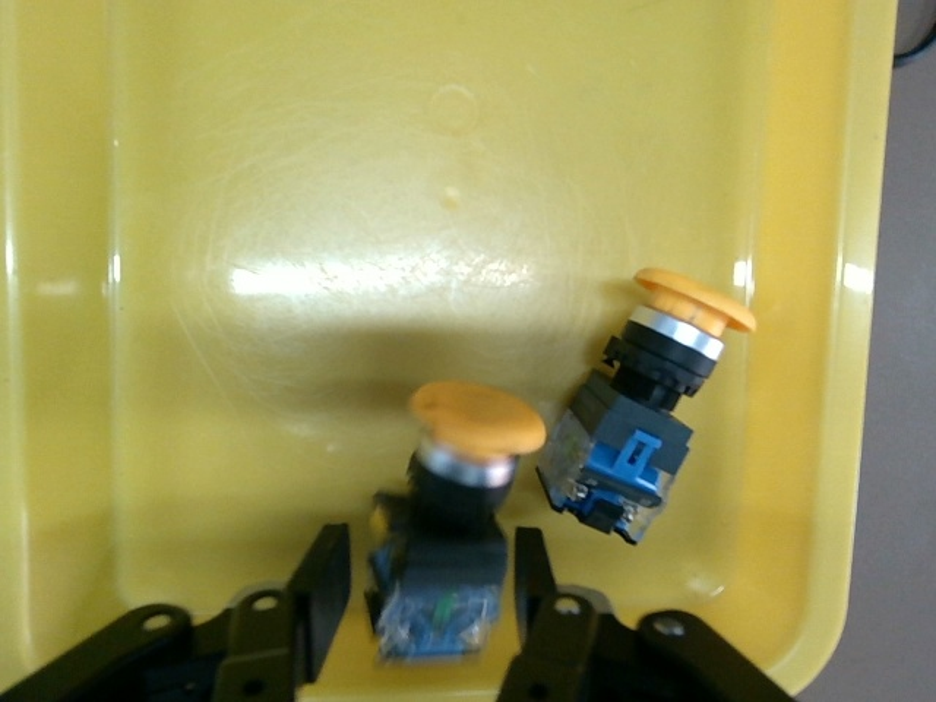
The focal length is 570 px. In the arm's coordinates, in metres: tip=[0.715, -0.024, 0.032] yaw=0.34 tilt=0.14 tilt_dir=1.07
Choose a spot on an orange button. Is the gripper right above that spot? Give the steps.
Orange button: at (446, 514)
Where the gripper would land: (434, 559)
Error right in the image ≈ 0.003 m
Error up in the image ≈ 0.017 m
Image right, in the arm's axes = (cos(yaw), sin(yaw)) = (cos(0.34), sin(0.34)) = (0.943, 0.333)
Image up, in the arm's axes = (-sin(yaw), cos(yaw)) = (-0.333, 0.943)
Move = error right · image right + error up · image up = 0.003 · (0.943, 0.333) + 0.017 · (-0.333, 0.943) = (-0.003, 0.017) m
Goal = tip + move = (0.715, -0.024) + (-0.003, 0.017) = (0.712, -0.007) m
Distance to move = √((-0.003)² + 0.017²) = 0.017 m
Lined up (within 0.02 m)? 0.017 < 0.02, so yes
